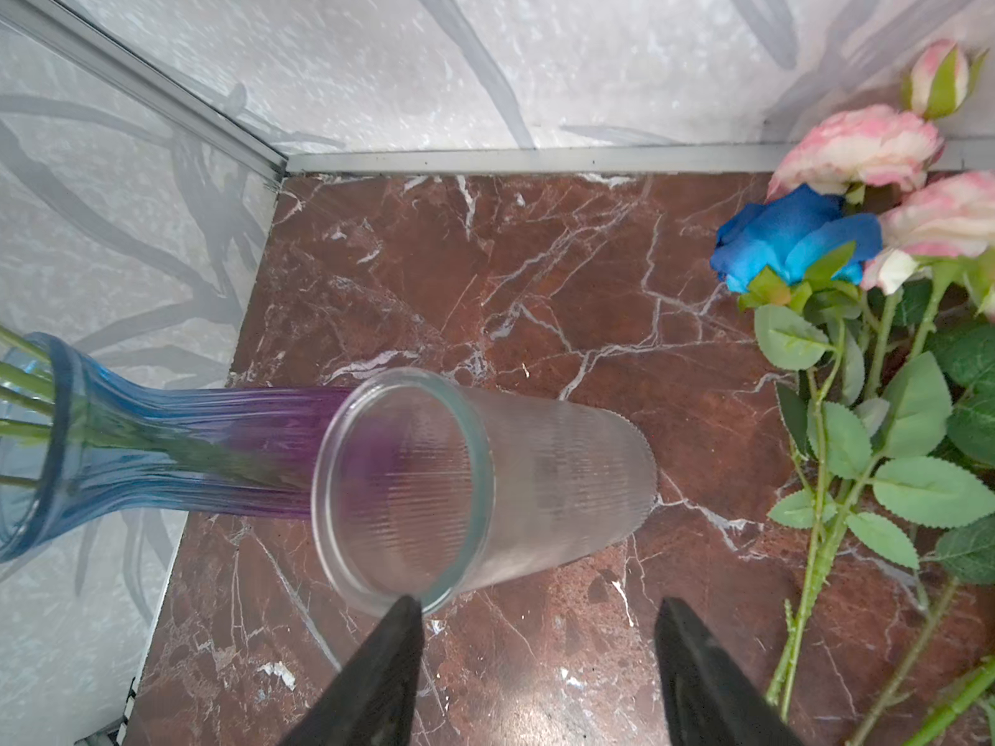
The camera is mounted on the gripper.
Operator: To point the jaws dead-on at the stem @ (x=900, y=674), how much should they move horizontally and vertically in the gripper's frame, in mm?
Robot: Right 182 mm, down 128 mm
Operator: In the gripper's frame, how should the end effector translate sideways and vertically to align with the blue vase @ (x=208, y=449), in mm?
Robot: Left 187 mm, down 58 mm
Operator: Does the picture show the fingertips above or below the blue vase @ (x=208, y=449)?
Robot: Below
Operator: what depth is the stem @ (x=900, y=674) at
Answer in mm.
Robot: 206 mm
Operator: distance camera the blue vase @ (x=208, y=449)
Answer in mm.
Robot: 244 mm
